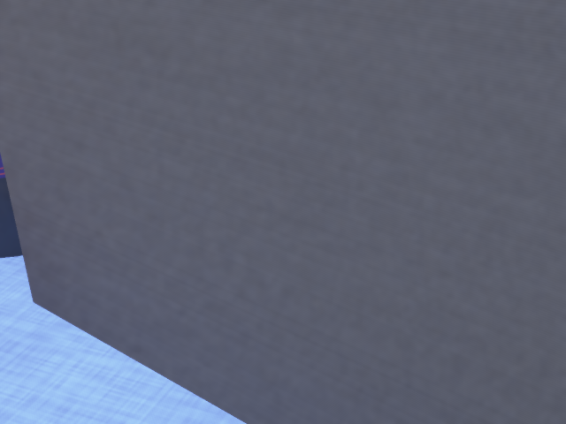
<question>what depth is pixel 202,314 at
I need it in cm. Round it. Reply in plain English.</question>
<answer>The depth is 27cm.</answer>
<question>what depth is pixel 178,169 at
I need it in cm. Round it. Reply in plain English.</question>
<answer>The depth is 25cm.</answer>
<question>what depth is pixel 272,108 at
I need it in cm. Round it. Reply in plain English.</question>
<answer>The depth is 21cm.</answer>
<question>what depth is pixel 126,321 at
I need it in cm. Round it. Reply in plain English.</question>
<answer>The depth is 30cm.</answer>
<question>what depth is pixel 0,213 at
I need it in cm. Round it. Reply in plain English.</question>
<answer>The depth is 37cm.</answer>
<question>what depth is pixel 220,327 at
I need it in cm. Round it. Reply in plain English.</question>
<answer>The depth is 27cm.</answer>
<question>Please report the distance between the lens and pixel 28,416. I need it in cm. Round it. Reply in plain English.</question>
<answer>Its depth is about 29cm.</answer>
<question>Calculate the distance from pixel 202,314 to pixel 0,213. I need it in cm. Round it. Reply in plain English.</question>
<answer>The distance is about 15cm.</answer>
